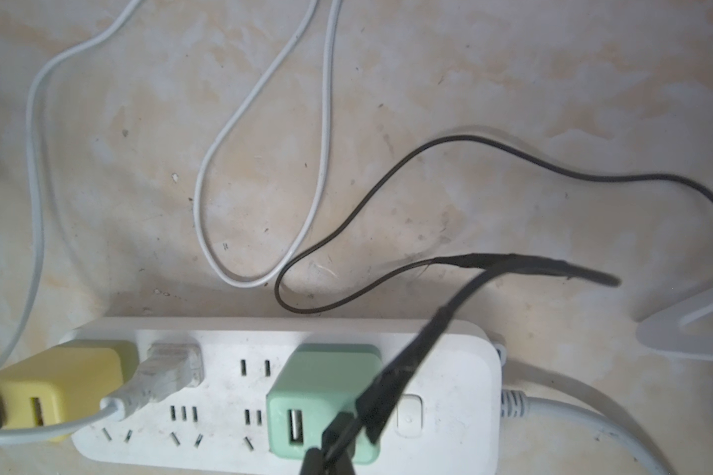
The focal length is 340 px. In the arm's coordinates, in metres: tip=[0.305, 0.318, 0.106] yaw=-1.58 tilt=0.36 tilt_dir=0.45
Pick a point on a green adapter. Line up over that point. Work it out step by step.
Green adapter: at (328, 373)
Where the gripper would land: (341, 399)
Gap right in the image ~ -0.007 m
Gap up in the image ~ 0.002 m
Image right, in the arm's axes = (cos(yaw), sin(yaw)) = (cos(-1.58), sin(-1.58)) = (-0.009, -1.000)
Image up, in the arm's axes = (-sin(yaw), cos(yaw)) = (1.000, -0.009)
Move = gap right * image right + gap up * image up = -0.007 * (-0.009, -1.000) + 0.002 * (1.000, -0.009) = (0.002, 0.007) m
Goal = tip + move = (0.305, 0.318) + (0.002, 0.007) = (0.307, 0.325) m
Distance to move = sqrt(0.002**2 + 0.007**2) = 0.007 m
Lined up before the move (within 0.02 m)? 0.007 < 0.02, so yes
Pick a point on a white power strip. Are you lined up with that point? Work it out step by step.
White power strip: at (205, 429)
Where the gripper would land: (341, 399)
Gap right in the image ~ -0.076 m
Gap up in the image ~ -0.045 m
Image right, in the arm's axes = (cos(yaw), sin(yaw)) = (cos(-1.58), sin(-1.58)) = (-0.009, -1.000)
Image up, in the arm's axes = (-sin(yaw), cos(yaw)) = (1.000, -0.009)
Move = gap right * image right + gap up * image up = -0.076 * (-0.009, -1.000) + (-0.045) * (1.000, -0.009) = (-0.044, 0.076) m
Goal = tip + move = (0.305, 0.318) + (-0.044, 0.076) = (0.261, 0.394) m
Distance to move = sqrt((-0.044)**2 + 0.076**2) = 0.088 m
Lined up (within 0.02 m)? 0.088 >= 0.02, so no
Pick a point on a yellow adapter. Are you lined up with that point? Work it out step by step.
Yellow adapter: at (53, 388)
Where the gripper would land: (341, 399)
Gap right in the image ~ -0.114 m
Gap up in the image ~ -0.004 m
Image right, in the arm's axes = (cos(yaw), sin(yaw)) = (cos(-1.58), sin(-1.58)) = (-0.009, -1.000)
Image up, in the arm's axes = (-sin(yaw), cos(yaw)) = (1.000, -0.009)
Move = gap right * image right + gap up * image up = -0.114 * (-0.009, -1.000) + (-0.004) * (1.000, -0.009) = (-0.003, 0.114) m
Goal = tip + move = (0.305, 0.318) + (-0.003, 0.114) = (0.302, 0.432) m
Distance to move = sqrt((-0.003)**2 + 0.114**2) = 0.114 m
Lined up (within 0.02 m)? 0.114 >= 0.02, so no
